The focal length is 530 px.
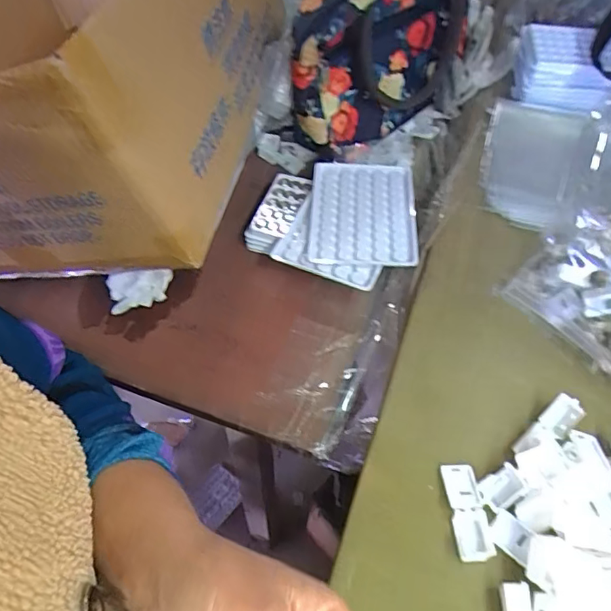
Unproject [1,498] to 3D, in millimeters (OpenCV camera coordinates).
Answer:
(-141, 90, 245)

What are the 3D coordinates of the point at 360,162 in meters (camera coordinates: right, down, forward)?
(0.055, -0.142, 0.527)

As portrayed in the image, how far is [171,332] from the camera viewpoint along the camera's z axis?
445 millimetres

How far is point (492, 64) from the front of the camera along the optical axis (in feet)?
1.977

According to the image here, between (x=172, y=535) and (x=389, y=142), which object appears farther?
(x=389, y=142)

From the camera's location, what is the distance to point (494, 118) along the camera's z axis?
22.20 inches

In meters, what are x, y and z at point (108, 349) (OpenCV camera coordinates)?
(-0.165, 0.037, 0.442)

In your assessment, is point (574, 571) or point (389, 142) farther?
point (389, 142)

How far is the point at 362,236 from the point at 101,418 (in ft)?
0.856

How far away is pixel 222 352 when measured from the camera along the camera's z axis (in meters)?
0.438

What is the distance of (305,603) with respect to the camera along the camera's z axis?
236mm

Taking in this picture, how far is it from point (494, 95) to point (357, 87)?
0.574ft

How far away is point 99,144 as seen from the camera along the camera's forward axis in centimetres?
31.5

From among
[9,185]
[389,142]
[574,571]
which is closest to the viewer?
[574,571]

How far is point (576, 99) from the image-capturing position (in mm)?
565

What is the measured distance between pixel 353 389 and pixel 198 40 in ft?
0.959

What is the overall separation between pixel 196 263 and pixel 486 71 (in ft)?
1.371

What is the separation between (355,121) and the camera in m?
0.542

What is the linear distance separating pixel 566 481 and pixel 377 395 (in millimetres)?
145

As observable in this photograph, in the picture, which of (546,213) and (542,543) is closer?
(542,543)

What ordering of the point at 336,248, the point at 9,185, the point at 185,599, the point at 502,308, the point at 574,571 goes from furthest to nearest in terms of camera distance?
the point at 336,248 → the point at 502,308 → the point at 9,185 → the point at 574,571 → the point at 185,599

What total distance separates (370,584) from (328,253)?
0.258 m

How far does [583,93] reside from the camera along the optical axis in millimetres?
563
